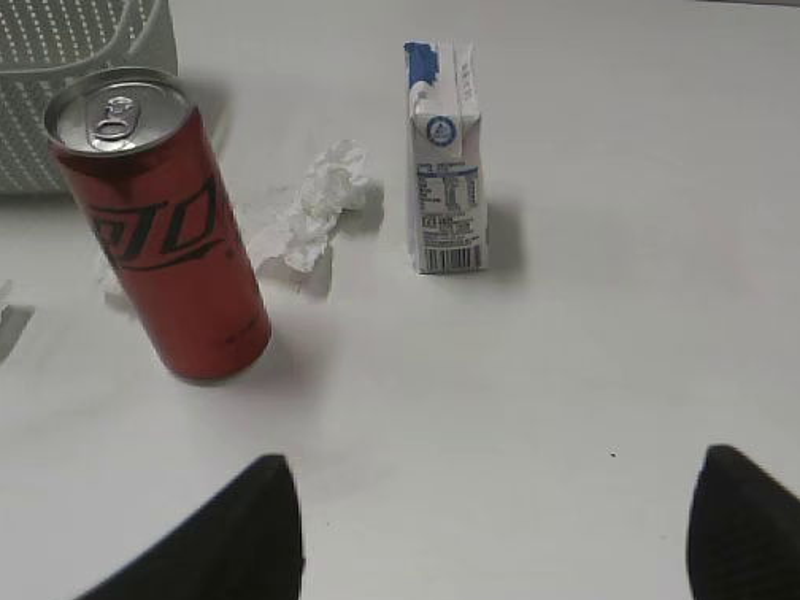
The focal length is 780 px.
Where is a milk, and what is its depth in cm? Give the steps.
Position in the image: (446, 205)
Endpoints: (441, 44), (449, 272)
Size in the image = sqrt((449 - 441)^2 + (272 - 44)^2) = 228 px
Real size: about 11.6 cm
Depth = focal length * real size / size in the image = 780 * 11.6 / 228 = 39.7 cm
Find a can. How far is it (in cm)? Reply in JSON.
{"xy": [126, 130], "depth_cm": 28.3}
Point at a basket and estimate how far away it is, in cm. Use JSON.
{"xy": [51, 40], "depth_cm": 53.1}
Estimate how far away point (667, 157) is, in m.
0.501
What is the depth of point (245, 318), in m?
0.368
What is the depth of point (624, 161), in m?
0.498
